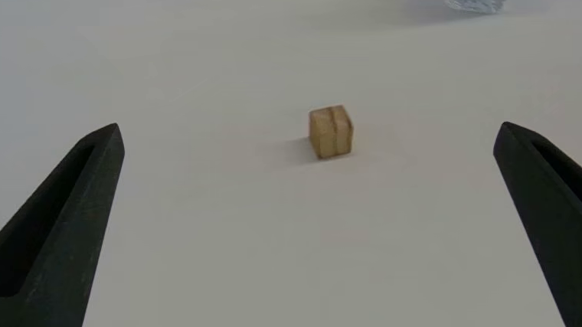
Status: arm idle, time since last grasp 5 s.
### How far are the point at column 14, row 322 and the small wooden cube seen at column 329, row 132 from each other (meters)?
roughly 0.286 meters

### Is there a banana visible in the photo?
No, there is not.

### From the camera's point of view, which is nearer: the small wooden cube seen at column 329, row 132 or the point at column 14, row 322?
the point at column 14, row 322

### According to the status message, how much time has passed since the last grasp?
The status message states that 5 s have passed since the last grasp.

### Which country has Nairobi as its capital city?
Kenya.

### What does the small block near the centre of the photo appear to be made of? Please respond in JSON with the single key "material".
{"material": "wood"}

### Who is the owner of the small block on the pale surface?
The photo does not indicate who owns the block, so I cannot tell.

